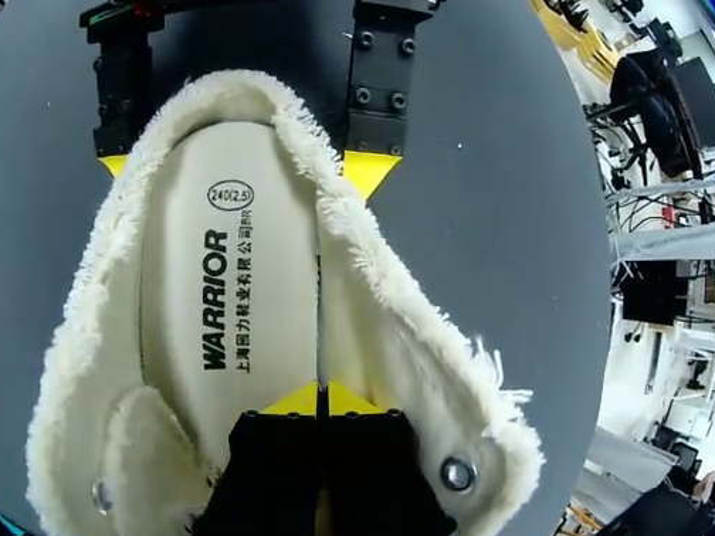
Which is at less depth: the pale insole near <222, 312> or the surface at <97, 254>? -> The surface at <97, 254> is in front.
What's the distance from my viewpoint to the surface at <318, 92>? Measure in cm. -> Estimated at 13.0 centimeters.
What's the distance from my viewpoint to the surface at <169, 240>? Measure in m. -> It's 0.086 meters away.
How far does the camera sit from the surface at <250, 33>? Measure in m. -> Depth: 0.121 meters.
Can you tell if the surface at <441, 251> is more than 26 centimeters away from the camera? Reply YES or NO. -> NO.
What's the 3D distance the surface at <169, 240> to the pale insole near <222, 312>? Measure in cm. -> That's roughly 3.1 centimeters.
